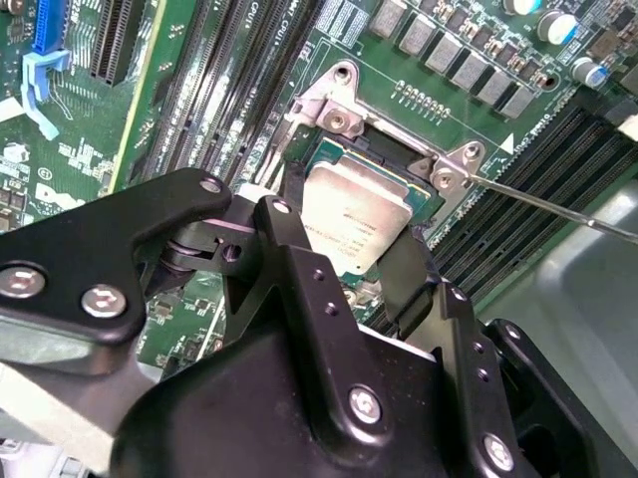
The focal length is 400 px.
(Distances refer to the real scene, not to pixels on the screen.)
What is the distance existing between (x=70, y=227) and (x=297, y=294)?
0.043m

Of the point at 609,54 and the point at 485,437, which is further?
the point at 609,54

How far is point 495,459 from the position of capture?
0.066 metres

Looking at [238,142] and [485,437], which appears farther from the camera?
[238,142]

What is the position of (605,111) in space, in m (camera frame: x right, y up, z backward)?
(0.088, 0.039, -0.120)

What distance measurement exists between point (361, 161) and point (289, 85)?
0.035 metres

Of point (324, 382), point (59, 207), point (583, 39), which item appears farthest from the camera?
point (59, 207)

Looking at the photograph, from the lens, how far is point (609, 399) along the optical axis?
133mm

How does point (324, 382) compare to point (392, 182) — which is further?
point (392, 182)

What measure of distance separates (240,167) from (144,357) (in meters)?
0.137

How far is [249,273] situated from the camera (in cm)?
10.9

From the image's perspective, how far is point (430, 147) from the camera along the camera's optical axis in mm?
141

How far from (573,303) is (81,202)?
0.673ft

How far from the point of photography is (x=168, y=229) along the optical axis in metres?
0.086

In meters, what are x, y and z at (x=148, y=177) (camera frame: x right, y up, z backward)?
(-0.064, 0.022, -0.149)

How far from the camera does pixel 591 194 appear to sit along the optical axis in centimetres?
15.4

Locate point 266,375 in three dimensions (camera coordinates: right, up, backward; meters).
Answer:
(-0.008, -0.023, -0.065)

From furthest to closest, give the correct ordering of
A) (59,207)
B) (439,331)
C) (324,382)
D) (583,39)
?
(59,207), (583,39), (439,331), (324,382)

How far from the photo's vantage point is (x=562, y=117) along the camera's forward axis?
0.137 meters

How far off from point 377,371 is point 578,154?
125 mm

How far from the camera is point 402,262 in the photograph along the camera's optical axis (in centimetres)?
14.3

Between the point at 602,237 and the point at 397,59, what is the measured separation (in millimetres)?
114

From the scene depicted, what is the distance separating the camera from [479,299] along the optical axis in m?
0.189
